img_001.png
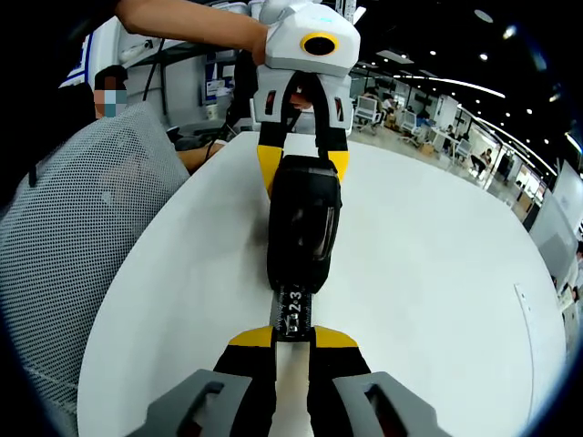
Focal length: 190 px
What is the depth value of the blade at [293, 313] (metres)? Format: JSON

{"value_m": 0.122}

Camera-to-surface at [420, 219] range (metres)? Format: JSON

{"value_m": 0.248}

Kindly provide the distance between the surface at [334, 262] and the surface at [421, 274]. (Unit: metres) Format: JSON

{"value_m": 0.101}

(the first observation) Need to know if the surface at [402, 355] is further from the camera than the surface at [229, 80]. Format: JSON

{"value": false}

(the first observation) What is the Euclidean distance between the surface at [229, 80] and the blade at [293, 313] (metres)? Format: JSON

{"value_m": 2.573}

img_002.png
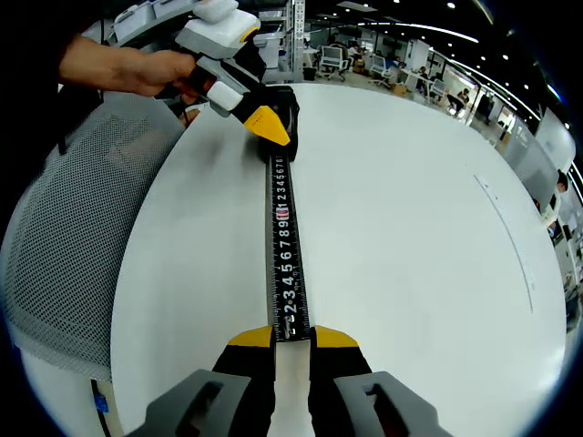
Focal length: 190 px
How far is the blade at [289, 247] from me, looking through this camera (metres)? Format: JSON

{"value_m": 0.144}

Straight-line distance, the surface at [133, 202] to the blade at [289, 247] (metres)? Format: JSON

{"value_m": 0.232}

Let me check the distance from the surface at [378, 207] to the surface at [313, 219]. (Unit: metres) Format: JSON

{"value_m": 0.073}

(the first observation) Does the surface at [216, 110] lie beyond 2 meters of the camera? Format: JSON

{"value": false}

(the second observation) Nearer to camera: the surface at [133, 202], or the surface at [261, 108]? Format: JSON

{"value": "surface at [261, 108]"}

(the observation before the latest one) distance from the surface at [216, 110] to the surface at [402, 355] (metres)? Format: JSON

{"value_m": 1.234}

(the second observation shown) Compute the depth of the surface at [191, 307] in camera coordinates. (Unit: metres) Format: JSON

{"value_m": 0.130}

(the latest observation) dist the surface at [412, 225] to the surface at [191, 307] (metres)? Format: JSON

{"value_m": 0.224}

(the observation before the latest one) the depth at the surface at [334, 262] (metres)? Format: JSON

{"value_m": 0.178}

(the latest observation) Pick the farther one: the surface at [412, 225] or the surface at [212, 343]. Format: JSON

{"value": "surface at [412, 225]"}

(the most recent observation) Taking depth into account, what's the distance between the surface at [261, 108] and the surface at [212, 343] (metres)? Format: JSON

{"value_m": 0.212}

